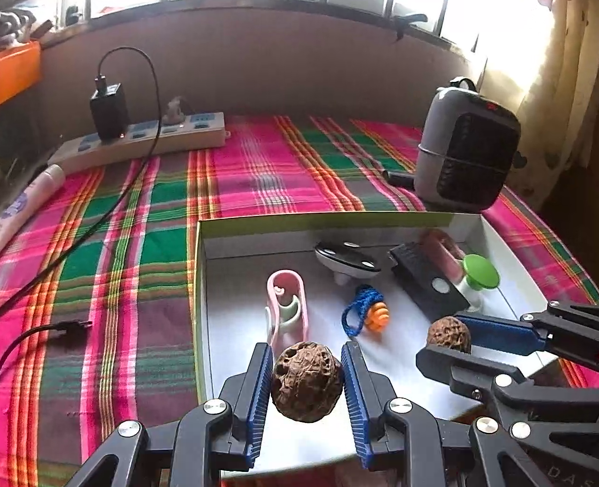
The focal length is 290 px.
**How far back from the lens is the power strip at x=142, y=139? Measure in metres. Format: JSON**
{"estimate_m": 0.307}

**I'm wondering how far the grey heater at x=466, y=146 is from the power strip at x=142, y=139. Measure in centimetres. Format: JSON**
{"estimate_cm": 36.4}

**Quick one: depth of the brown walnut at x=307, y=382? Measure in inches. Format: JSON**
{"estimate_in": 3.7}

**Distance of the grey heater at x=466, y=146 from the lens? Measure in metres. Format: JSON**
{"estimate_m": 0.241}

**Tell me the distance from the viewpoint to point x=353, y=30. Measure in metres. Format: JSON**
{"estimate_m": 0.432}

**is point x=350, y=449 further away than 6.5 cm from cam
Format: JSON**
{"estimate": true}

